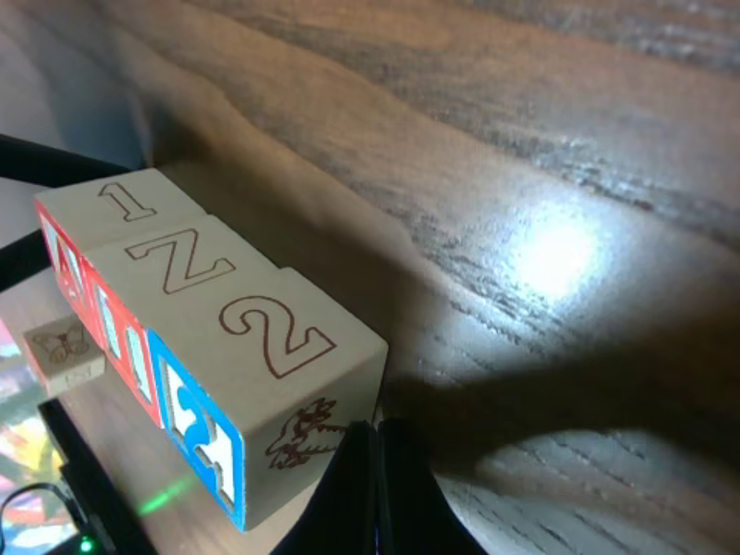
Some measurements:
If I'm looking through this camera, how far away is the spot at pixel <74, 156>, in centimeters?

About 13.4 centimeters

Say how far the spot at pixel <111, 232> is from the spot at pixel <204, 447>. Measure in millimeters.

About 53 millimeters

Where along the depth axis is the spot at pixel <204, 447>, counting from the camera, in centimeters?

About 8.6 centimeters

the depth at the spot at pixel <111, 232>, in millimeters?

About 109 millimeters

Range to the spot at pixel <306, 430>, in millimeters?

About 82 millimeters

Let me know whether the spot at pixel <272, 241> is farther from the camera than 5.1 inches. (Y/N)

N

